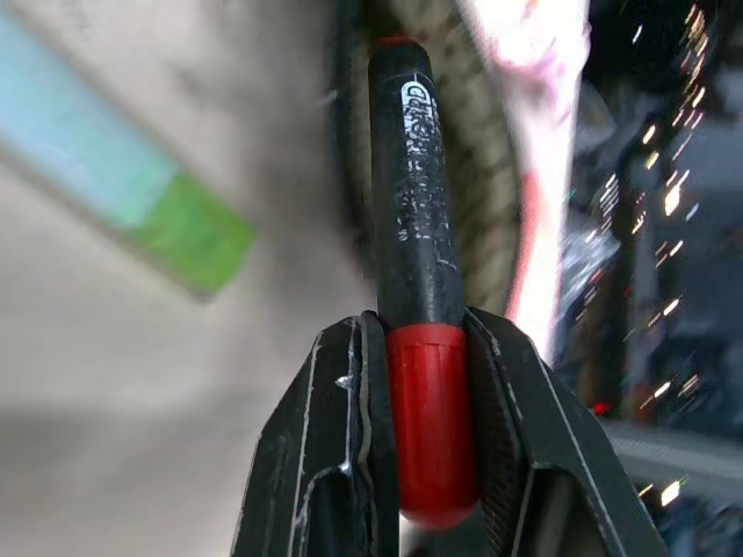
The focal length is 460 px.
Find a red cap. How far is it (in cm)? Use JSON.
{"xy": [426, 354], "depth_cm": 8.1}
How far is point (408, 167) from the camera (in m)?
0.102
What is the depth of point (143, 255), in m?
0.140
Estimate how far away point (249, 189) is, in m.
0.174
